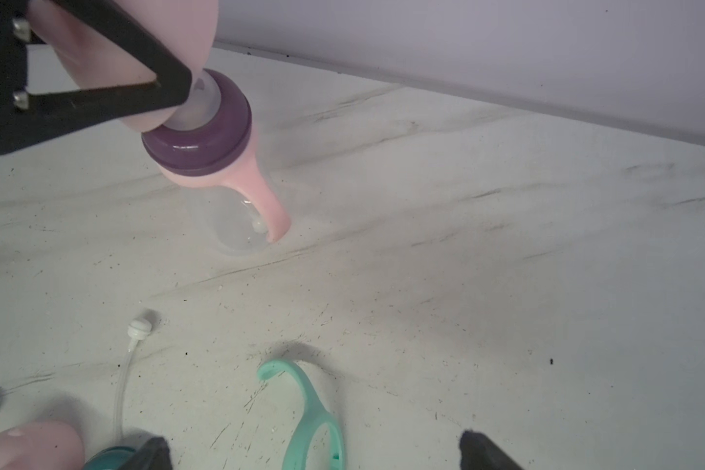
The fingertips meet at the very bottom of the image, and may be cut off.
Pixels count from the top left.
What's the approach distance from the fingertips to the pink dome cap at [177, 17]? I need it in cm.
It's 11.0 cm.

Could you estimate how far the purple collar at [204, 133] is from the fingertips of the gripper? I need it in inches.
It's 6.5 in.

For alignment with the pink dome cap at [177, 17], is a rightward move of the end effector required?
No

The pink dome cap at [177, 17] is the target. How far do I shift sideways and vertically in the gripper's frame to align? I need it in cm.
Go 6.0 cm left and 11.4 cm up.

